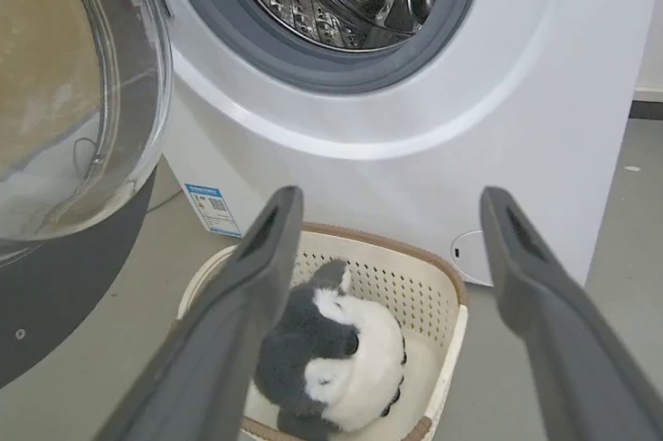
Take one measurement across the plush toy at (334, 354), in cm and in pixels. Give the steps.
True span: about 15.3 cm
Opposite edges: (272, 402), (390, 313)
Apparent span = sqrt((390 - 272)^2 + (402 - 313)^2) = 148 px
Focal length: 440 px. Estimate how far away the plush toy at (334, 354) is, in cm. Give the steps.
Depth = focal length * true span / apparent span = 440 * 15.3 / 148 = 45.5 cm
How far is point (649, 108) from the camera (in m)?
0.900
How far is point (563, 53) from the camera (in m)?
0.380
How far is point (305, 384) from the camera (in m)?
0.408
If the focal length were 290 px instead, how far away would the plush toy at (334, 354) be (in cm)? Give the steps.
Depth = focal length * true span / apparent span = 290 * 15.3 / 148 = 30.0 cm
